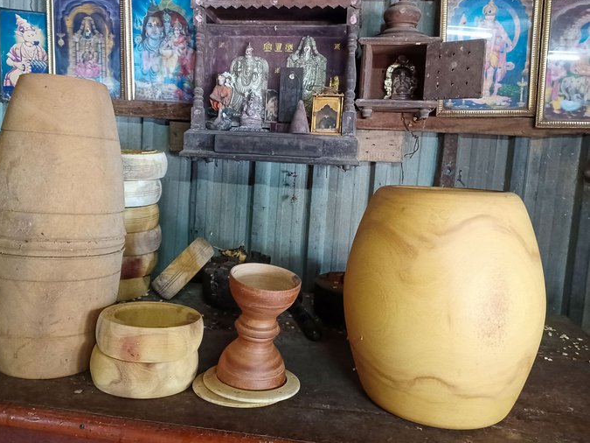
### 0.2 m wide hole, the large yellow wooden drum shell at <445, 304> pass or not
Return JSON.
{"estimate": false}

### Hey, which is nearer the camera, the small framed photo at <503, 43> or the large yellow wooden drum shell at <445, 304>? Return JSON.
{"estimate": "large yellow wooden drum shell"}

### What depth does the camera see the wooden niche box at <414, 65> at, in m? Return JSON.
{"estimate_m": 1.76}

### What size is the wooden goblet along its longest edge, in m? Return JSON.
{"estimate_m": 0.24}

